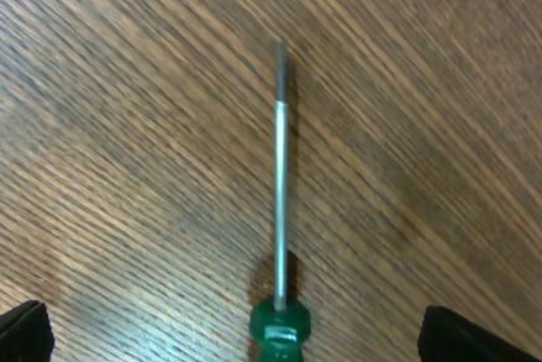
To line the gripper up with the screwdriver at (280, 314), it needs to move twelve millimetres to the right.
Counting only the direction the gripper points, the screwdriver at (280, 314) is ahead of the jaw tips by ten millimetres.
